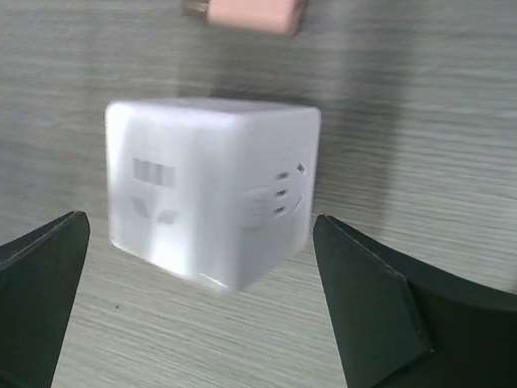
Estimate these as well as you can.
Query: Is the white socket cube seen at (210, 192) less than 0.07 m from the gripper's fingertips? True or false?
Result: True.
